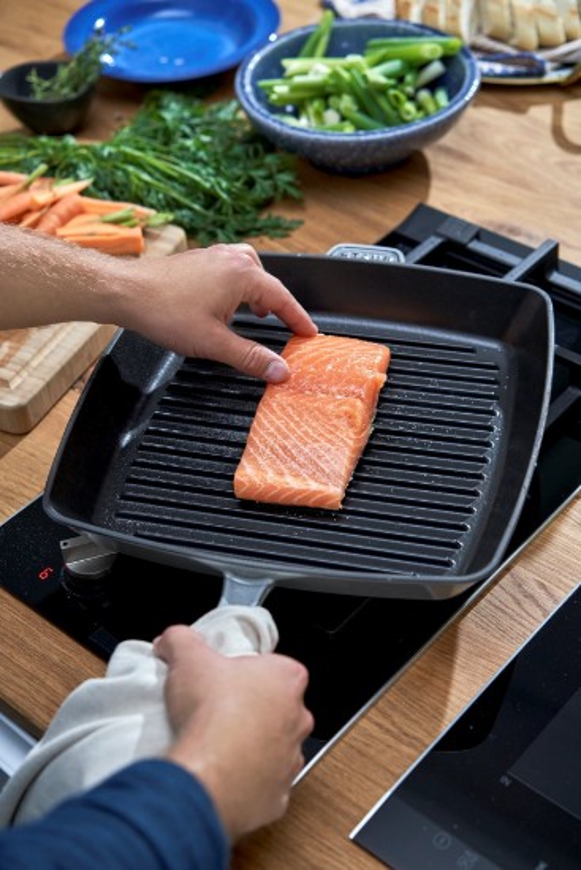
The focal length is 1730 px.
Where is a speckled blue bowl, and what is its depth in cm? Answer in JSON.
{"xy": [353, 143], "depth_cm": 133.1}
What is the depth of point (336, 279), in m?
1.179
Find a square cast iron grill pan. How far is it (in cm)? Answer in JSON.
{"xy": [401, 473], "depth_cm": 108.5}
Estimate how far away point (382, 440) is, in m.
1.106
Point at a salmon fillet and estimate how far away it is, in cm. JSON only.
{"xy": [314, 423], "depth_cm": 109.5}
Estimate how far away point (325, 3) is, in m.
1.591
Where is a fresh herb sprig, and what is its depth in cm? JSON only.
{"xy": [76, 68], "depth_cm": 144.3}
